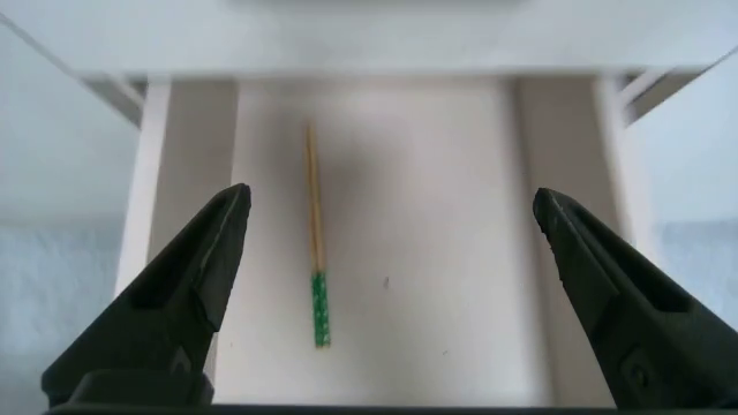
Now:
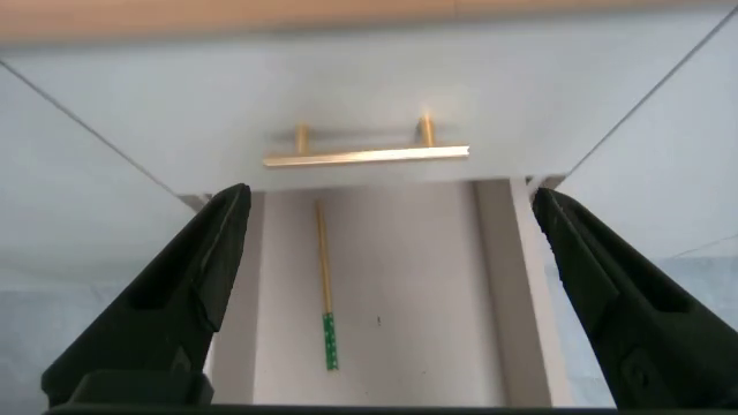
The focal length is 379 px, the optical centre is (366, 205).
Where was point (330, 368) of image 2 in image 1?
[319, 344]
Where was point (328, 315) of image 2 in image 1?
[318, 274]
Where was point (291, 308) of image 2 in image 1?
[268, 263]
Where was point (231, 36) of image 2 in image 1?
out of view
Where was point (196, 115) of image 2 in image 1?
out of view
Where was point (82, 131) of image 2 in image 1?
out of view
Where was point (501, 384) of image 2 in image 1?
[545, 368]
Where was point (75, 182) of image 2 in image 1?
out of view
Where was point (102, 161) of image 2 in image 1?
out of view
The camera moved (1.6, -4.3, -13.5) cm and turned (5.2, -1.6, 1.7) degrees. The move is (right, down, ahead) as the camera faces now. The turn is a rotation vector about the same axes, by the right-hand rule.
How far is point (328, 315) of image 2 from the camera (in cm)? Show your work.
In image 1: (318, 274)
Lens distortion: small
Corrected for the turn = (318, 274) rotated by (-5.2, 1.6, -1.7) degrees = (330, 311)
Parallax in y = 311 - 315 = -4 px, too small to triangulate
Estimated depth ~ 50.7 cm
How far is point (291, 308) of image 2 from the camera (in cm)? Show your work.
In image 1: (268, 263)
Lens distortion: small
Corrected for the turn = (268, 263) rotated by (-5.2, 1.6, -1.7) degrees = (280, 301)
Parallax in x = 280 - 291 = -11 px
Pixels from centre = 280 - 366 = -86 px
Depth = (focal length * move right - pixels from centre * move ahead) / parallax = (379 * 1.6 - (-86) * (-13.5)) / (-11) = (606.4 - 1161) / (-11) = -554.6 / (-11) = 50.4 cm
